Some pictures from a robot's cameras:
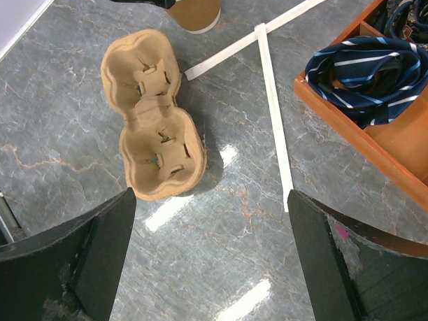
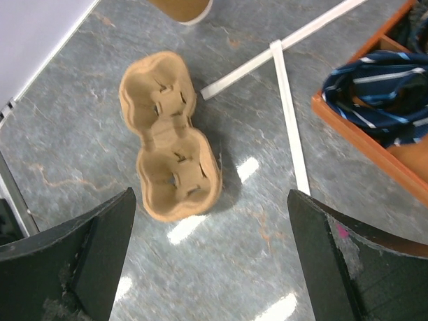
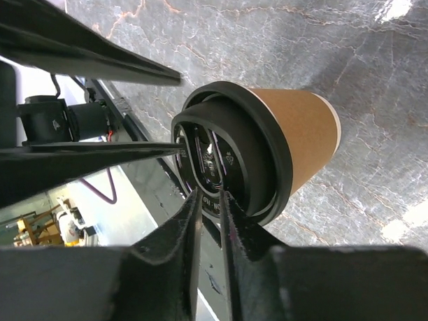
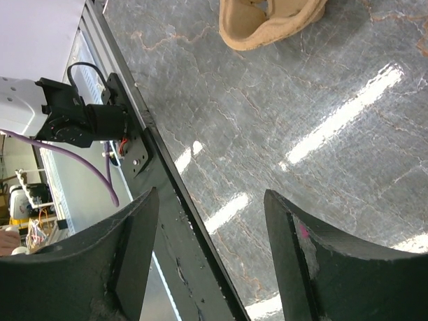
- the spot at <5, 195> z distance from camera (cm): 475.5
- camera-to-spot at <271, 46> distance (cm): 27.8
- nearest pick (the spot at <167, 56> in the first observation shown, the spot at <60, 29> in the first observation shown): spot at <167, 56> in the first observation shown
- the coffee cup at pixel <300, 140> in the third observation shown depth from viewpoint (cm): 14.2
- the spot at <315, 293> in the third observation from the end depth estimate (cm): 11.2
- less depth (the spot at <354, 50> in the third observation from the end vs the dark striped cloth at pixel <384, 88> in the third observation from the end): dark striped cloth at pixel <384, 88> in the third observation from the end
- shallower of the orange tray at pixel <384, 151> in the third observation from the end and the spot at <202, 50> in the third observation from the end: orange tray at pixel <384, 151> in the third observation from the end
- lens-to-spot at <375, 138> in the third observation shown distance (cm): 18.4
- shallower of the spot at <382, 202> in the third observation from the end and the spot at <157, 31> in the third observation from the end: spot at <382, 202> in the third observation from the end
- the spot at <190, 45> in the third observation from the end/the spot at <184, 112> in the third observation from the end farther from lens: spot at <190, 45> in the third observation from the end
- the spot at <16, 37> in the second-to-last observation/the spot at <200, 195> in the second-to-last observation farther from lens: spot at <200, 195> in the second-to-last observation
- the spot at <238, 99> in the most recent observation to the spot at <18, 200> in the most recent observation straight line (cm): 404.6
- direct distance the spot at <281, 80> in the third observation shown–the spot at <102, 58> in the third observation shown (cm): 15.8
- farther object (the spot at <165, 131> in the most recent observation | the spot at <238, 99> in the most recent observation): spot at <165, 131> in the most recent observation
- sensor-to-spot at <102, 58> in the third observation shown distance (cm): 10.5
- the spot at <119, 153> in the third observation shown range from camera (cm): 11.5
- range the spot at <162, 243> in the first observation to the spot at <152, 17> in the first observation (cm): 32.8
